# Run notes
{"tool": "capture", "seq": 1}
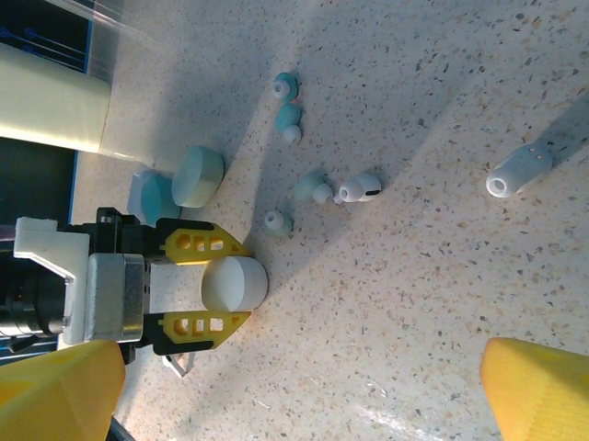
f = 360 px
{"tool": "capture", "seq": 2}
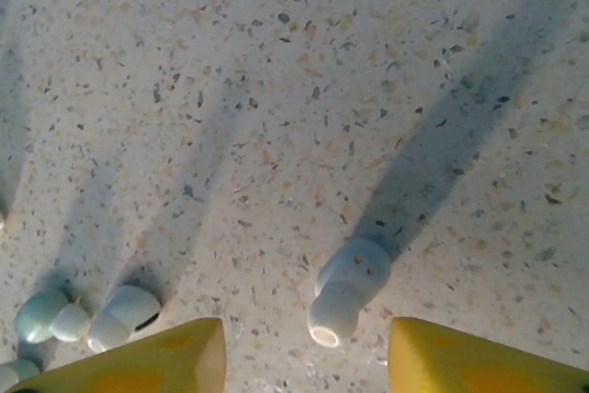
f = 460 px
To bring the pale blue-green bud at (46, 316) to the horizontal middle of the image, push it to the right.
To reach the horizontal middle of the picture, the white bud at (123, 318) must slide right.
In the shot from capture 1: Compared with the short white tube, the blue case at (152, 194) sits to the left in the photo.
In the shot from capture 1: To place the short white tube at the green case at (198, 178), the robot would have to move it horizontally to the left in the image.
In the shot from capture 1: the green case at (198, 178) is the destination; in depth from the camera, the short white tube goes farther
